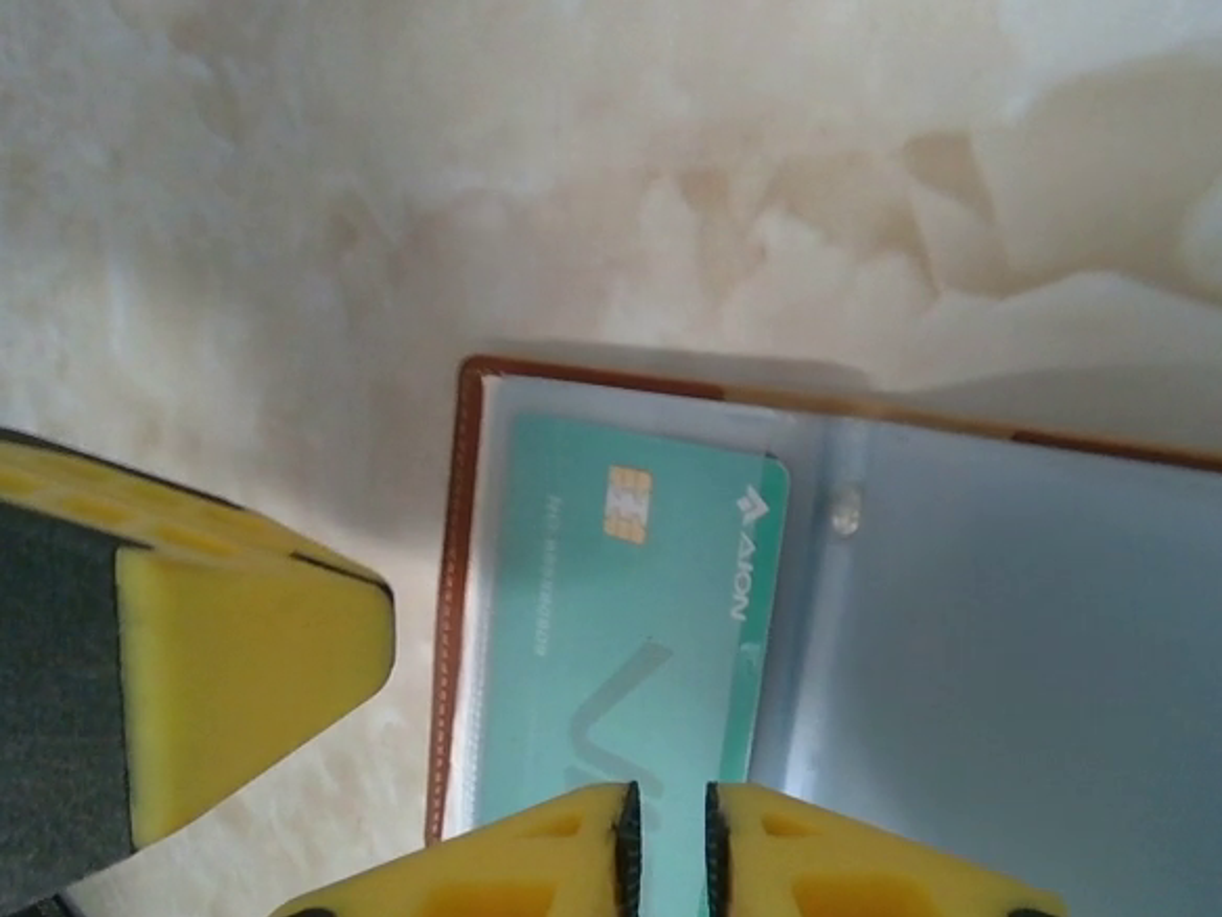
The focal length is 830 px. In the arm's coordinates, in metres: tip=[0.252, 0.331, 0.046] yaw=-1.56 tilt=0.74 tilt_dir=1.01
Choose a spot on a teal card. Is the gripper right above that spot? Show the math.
Teal card: pixel (607, 629)
Where the gripper would land: (803, 746)
Error right in the image: about -0.036 m
Error up in the image: about 0.012 m
Image right, in the arm's axes = (cos(yaw), sin(yaw)) = (cos(-1.56), sin(-1.56)) = (0.011, -1.000)
Image up, in the arm's axes = (-sin(yaw), cos(yaw)) = (1.000, 0.011)
Move = error right * image right + error up * image up = -0.036 * (0.011, -1.000) + 0.012 * (1.000, 0.011) = (0.012, 0.036) m
New position = tip + move = (0.252, 0.331) + (0.012, 0.036) = (0.264, 0.367) m
Distance to move = sqrt(0.012^2 + 0.036^2) = 0.038 m
Lined up (within 0.02 m)? 0.038 >= 0.02, so no
